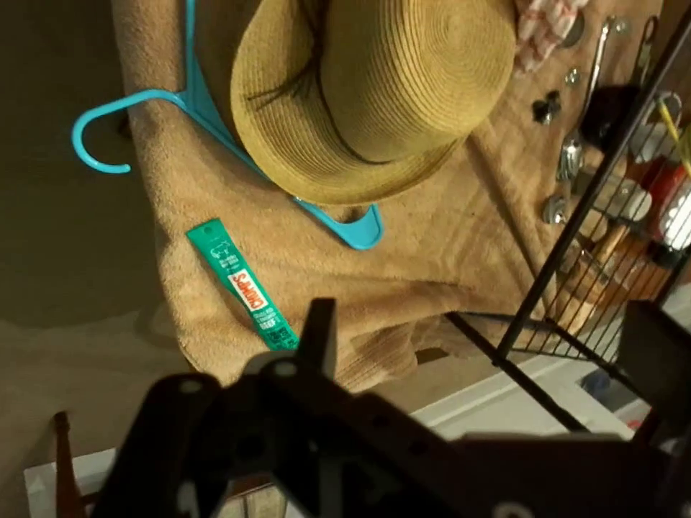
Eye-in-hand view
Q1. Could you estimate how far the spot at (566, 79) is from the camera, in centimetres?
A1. 63.1 centimetres.

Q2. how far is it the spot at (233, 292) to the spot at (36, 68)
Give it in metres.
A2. 0.754 metres.

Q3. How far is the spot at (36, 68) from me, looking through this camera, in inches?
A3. 39.4 inches.

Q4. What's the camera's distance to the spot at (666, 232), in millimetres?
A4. 813 millimetres.

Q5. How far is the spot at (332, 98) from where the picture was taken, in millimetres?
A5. 424 millimetres.

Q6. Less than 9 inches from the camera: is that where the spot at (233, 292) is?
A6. No.

